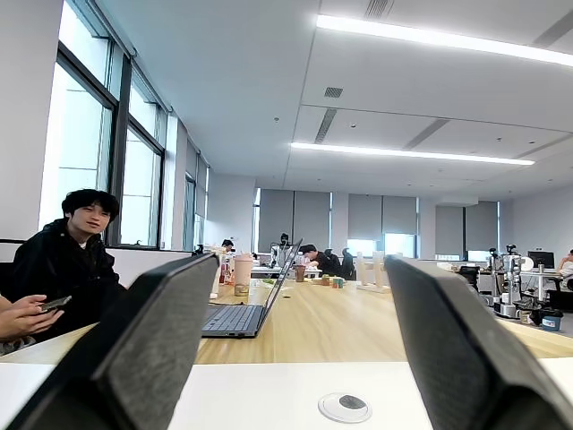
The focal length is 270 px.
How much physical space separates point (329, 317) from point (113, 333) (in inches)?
25.61

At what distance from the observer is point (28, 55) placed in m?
1.338

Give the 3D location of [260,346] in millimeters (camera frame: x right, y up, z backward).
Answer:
(-52, -187, -451)

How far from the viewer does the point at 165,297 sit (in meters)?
0.065

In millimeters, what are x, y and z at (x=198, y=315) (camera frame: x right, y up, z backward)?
(-29, -25, -82)

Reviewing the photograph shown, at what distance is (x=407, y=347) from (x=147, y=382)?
6.6 cm

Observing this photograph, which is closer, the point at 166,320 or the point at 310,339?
the point at 166,320

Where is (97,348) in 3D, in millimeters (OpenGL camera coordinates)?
(-37, -22, -52)

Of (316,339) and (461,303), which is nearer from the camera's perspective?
(461,303)

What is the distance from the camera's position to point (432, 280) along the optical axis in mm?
62

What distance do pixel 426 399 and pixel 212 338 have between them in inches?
18.44

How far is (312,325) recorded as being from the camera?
583 millimetres

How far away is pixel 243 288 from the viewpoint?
2.873ft

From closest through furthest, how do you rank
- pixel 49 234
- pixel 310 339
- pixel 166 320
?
1. pixel 166 320
2. pixel 310 339
3. pixel 49 234

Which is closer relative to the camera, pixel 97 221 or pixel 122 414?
pixel 122 414

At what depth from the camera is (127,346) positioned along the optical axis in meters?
0.054

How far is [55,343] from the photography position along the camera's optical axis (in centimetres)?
41.6

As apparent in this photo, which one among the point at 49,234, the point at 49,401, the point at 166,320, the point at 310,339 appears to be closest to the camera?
the point at 49,401

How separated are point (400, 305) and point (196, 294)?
0.199 feet

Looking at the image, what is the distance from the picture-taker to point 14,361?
337 millimetres

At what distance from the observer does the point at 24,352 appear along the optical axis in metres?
0.373

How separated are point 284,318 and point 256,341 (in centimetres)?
17.1

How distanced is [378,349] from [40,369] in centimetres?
47.0
